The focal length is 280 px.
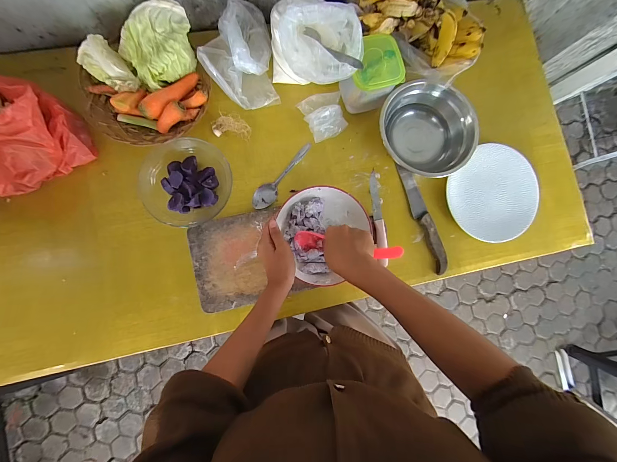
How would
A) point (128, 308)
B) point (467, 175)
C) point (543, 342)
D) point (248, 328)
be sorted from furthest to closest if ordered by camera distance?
point (543, 342) > point (467, 175) > point (128, 308) > point (248, 328)

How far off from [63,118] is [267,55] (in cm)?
38.0

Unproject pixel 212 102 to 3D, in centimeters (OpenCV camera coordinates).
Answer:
(-18.1, -24.2, 53.1)

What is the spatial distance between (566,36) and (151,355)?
1849 mm

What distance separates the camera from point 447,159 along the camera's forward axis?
0.582 m

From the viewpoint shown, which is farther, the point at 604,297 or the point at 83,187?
the point at 604,297

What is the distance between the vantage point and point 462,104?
0.541 m

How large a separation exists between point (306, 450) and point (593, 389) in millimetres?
1931

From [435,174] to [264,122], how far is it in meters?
0.360

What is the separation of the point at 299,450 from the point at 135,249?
476 millimetres

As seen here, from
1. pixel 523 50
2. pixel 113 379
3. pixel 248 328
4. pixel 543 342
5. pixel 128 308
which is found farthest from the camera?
pixel 543 342

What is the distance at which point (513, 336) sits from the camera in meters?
1.460

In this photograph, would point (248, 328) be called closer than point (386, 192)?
Yes

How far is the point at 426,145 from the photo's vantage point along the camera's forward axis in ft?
1.949

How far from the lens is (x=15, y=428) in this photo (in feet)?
3.753

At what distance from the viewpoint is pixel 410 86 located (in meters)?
0.506

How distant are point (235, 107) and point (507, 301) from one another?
5.272 ft

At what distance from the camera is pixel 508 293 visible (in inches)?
57.65

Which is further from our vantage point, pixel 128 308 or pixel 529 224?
pixel 529 224

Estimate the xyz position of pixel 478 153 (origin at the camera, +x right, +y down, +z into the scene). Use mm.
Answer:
(354, -162, 585)

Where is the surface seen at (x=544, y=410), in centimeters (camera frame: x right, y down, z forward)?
(19.8, 15.0, 23.6)

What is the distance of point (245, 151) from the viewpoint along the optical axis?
0.563 meters

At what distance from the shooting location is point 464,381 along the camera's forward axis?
31.1 centimetres
